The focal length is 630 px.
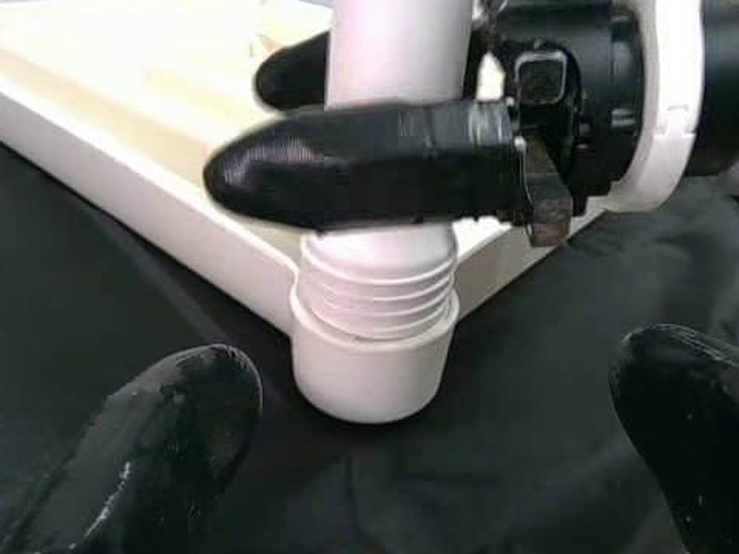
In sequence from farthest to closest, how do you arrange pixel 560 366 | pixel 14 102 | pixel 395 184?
pixel 14 102
pixel 560 366
pixel 395 184

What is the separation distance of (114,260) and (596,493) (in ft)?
0.632

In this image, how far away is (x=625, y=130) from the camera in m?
0.137

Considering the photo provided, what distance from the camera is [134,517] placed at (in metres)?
0.062

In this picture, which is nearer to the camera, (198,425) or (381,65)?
(198,425)

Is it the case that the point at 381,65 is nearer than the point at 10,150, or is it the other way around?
the point at 381,65

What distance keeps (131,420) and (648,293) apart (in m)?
0.269

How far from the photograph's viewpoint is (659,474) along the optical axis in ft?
0.286

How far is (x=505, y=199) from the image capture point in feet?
0.440

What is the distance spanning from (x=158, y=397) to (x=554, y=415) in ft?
0.541

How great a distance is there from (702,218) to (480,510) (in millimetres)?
270

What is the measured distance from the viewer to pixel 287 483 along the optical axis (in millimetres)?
172

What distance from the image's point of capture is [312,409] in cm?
19.6

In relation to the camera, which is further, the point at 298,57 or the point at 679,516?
the point at 298,57

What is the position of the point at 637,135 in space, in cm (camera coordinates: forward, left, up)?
(13.8, -5.9, 3.1)

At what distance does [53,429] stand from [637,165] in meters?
0.166

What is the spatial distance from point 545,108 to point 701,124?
3.7 cm

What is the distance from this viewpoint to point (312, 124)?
0.131m

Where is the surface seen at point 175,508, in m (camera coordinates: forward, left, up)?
(0.071, 0.022, -0.026)

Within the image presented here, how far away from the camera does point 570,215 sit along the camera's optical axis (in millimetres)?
122

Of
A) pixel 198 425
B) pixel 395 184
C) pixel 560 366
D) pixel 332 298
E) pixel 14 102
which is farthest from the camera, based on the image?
pixel 14 102

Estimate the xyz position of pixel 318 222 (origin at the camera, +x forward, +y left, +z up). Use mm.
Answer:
(140, 11, 12)

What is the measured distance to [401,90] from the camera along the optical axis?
0.461 feet
